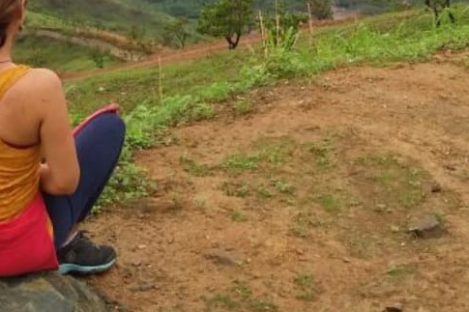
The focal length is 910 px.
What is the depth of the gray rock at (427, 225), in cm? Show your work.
Endpoints: (407, 231), (445, 224)
Real span ≈ 18.5 cm
Span in pixels = √((445 − 407)² + (231 − 224)²) = 39 px
Depth = focal length × real span ÷ span in pixels = 910 × 18.5 ÷ 39 = 431.7 cm
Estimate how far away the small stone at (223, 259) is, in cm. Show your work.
Endpoints: (203, 255), (242, 261)
Real span ≈ 17.8 cm
Span in pixels = √((242 − 203)² + (261 − 255)²) = 39 px
Depth = focal length × real span ÷ span in pixels = 910 × 17.8 ÷ 39 = 415.3 cm
